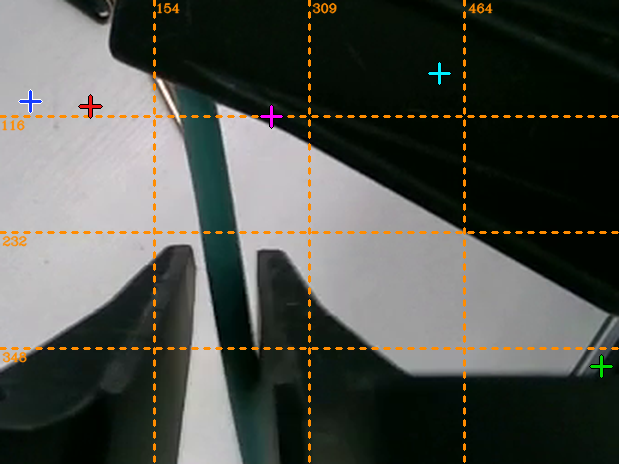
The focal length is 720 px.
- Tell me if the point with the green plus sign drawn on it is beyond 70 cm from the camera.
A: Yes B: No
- B
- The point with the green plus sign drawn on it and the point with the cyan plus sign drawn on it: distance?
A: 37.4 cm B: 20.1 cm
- A
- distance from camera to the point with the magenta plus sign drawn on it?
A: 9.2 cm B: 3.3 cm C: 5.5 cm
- A
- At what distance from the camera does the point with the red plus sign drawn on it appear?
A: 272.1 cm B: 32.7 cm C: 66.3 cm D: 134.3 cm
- B
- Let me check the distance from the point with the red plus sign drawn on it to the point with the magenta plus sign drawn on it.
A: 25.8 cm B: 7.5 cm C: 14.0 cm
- A
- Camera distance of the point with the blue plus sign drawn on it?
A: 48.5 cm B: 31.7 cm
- B
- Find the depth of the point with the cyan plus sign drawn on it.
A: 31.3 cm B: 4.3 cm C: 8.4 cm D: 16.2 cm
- C
